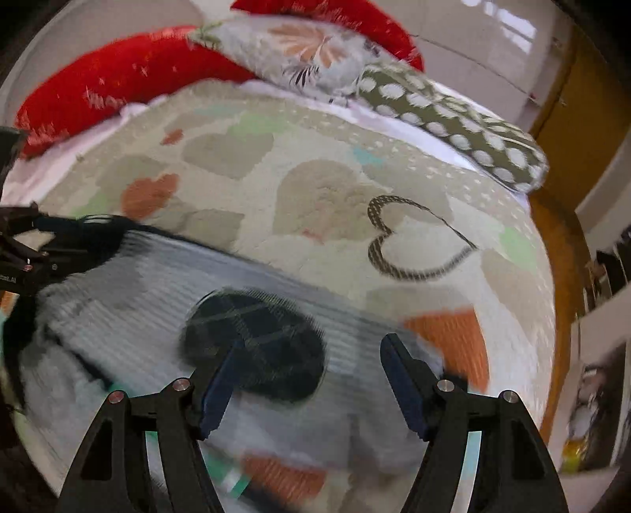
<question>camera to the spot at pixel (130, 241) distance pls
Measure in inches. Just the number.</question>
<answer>7.3</answer>
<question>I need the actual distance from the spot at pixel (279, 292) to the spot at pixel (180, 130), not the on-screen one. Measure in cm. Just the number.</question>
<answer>33.1</answer>
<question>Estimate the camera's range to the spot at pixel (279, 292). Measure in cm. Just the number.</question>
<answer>18.5</answer>
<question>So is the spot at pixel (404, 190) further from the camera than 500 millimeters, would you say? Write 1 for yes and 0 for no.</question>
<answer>0</answer>
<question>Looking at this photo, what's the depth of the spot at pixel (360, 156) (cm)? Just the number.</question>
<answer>28.7</answer>
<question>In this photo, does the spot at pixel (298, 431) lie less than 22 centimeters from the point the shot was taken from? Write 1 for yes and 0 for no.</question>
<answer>1</answer>
